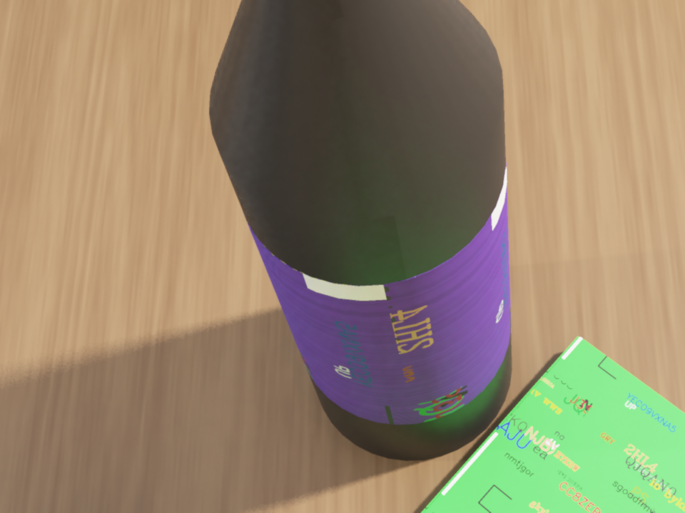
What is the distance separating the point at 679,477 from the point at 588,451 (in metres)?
0.03

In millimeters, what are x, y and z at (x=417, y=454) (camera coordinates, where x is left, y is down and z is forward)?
(-27, 73, 472)

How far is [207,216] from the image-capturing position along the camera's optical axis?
537 millimetres

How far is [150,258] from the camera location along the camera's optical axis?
1.742ft

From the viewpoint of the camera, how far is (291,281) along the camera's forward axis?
0.36 metres

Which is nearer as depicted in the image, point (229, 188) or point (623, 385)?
point (623, 385)

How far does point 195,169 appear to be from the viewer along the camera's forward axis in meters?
0.55

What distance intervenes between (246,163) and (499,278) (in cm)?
10.6

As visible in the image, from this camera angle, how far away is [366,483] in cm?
47.6

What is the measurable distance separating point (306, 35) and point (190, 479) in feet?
0.81

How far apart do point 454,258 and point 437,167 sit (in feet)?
0.14

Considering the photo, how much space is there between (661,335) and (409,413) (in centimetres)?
11.5

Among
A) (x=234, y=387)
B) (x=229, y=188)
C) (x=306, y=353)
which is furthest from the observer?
(x=229, y=188)

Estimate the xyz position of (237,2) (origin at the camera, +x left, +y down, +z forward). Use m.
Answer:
(0.047, -0.116, 0.586)

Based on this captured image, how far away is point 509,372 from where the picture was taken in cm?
47.4

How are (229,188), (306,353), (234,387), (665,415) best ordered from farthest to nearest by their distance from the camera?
(229,188) > (234,387) > (665,415) > (306,353)

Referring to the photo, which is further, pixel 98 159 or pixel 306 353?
pixel 98 159

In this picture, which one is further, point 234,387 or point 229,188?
point 229,188

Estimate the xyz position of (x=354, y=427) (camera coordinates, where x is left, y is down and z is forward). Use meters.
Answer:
(-0.004, 0.061, 0.461)

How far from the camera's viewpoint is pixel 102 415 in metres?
0.50

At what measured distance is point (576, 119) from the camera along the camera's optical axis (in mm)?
535

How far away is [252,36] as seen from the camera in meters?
0.29

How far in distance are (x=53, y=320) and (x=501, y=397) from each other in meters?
0.18
